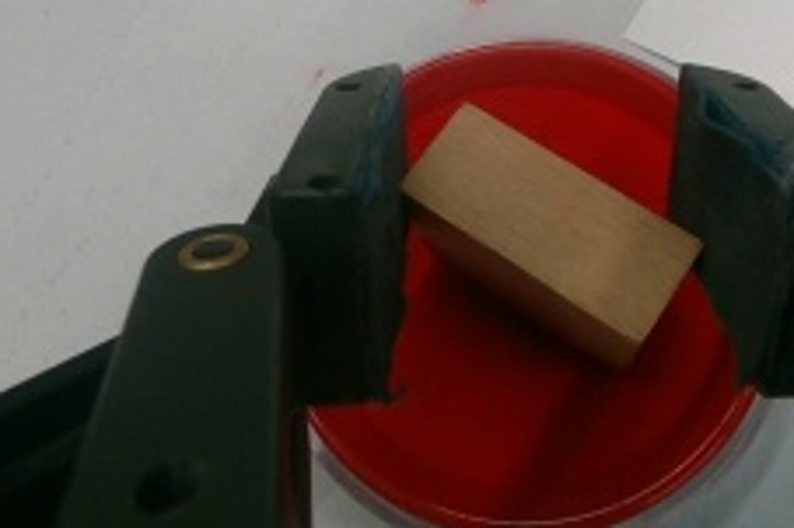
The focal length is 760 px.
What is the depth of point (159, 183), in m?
0.140
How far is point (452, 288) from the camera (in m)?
0.115
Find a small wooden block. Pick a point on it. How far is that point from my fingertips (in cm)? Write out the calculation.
Where the fingertips would meet: pixel (534, 146), depth ≈ 10.8 cm
Small wooden block: pixel (568, 250), depth ≈ 8.8 cm
Forward = object depth - fingertip depth = 8.8 - 10.8 = -2.0 cm
Right of the fingertips ≈ 0.3 cm
Down from the fingertips ≈ 1.3 cm
Distance = sqrt(forward^2 + right^2 + down^2) = sqrt((-2.0)^2 + 0.3^2 + 1.3^2) = 2.4 cm
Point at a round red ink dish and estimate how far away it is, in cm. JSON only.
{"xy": [529, 449], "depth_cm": 10.5}
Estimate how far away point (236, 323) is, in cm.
6.4
